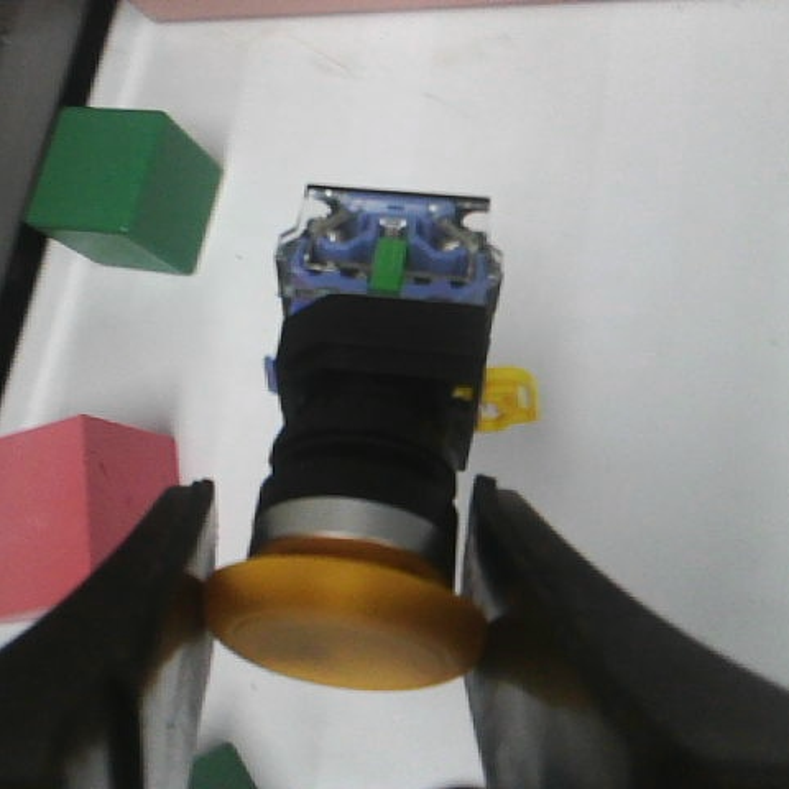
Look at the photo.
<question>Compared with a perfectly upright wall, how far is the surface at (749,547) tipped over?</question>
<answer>90 degrees</answer>
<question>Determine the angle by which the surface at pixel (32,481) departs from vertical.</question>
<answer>89 degrees</answer>
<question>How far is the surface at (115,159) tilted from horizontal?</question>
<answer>1 degree</answer>
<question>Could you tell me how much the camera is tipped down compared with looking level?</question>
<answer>70 degrees</answer>
